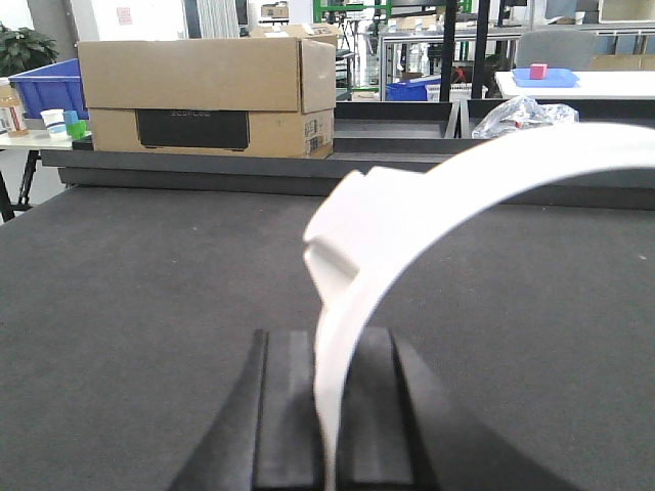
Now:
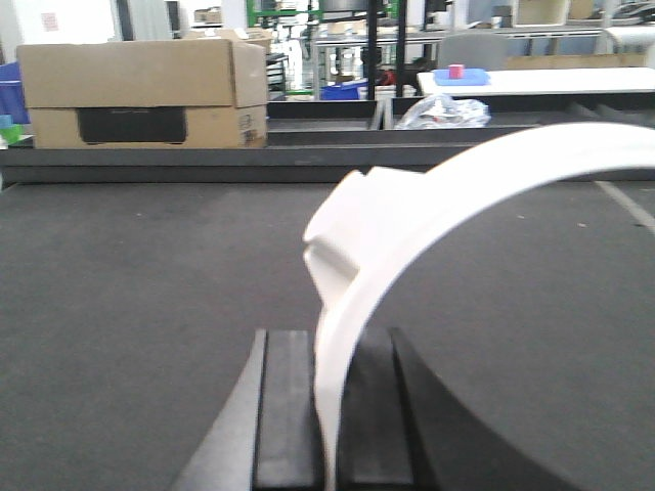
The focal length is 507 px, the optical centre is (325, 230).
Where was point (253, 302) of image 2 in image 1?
hidden
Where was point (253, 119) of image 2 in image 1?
[319, 124]
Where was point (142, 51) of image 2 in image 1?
[206, 50]
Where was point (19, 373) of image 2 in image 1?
[51, 422]
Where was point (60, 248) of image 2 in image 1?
[111, 263]
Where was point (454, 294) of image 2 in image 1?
[563, 356]
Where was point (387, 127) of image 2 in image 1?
[464, 133]
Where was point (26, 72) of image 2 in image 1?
[85, 70]
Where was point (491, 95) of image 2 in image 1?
[581, 99]
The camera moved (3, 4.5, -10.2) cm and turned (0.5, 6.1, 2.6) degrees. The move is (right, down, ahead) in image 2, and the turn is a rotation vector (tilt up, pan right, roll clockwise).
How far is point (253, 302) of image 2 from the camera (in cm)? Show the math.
Same point in image 1: hidden, so can't triangulate
Depth by eye ≈ 67.3 cm
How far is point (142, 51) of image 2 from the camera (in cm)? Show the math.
Same point in image 1: (206, 50)
Lens distortion: small
Corrected for the turn = (206, 50) rotated by (-0.5, -6.1, -2.6) degrees = (140, 56)
Disparity in y = 56 - 51 = 5 px, too small to triangulate
Depth by eye ≈ 101.9 cm
